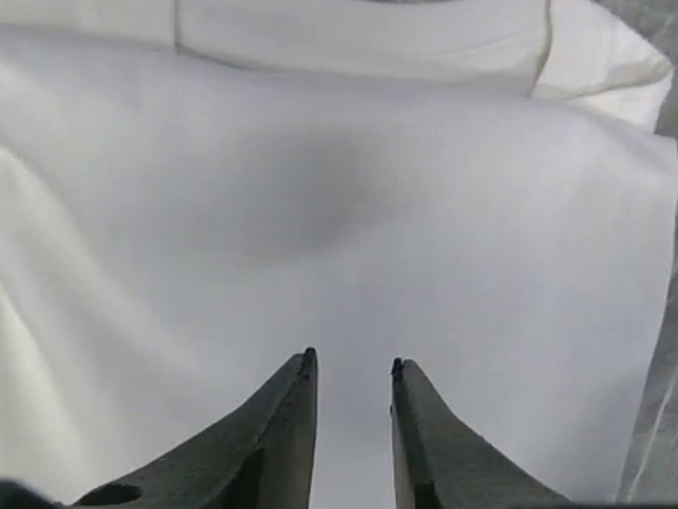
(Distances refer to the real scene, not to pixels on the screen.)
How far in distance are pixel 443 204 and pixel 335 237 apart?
0.038 meters

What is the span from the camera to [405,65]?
9.58 inches

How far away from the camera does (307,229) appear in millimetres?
215

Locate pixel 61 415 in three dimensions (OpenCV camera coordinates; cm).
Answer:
(-8.1, 4.7, 20.1)

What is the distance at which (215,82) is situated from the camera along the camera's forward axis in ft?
0.663

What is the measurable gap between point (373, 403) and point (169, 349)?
7.0 centimetres

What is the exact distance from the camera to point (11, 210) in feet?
0.619

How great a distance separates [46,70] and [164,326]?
0.078 m

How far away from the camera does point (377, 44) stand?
239 millimetres

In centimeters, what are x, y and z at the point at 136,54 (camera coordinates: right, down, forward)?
(-5.7, -5.7, 20.0)

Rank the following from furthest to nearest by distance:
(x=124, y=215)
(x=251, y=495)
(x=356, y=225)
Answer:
(x=356, y=225) → (x=124, y=215) → (x=251, y=495)

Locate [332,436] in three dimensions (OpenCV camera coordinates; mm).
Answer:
(-2, 62, 229)

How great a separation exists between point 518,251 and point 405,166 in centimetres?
5.2

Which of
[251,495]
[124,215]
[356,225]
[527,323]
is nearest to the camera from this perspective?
[251,495]

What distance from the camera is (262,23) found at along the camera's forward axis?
22.5cm

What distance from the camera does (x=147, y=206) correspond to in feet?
0.650

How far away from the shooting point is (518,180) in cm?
23.3

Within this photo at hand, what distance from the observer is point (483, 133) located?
0.228 meters

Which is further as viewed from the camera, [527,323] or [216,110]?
[527,323]

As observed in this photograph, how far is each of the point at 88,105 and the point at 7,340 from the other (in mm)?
69

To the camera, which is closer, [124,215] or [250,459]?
[250,459]

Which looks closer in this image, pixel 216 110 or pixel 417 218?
pixel 216 110

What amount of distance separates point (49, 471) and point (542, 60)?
0.728ft
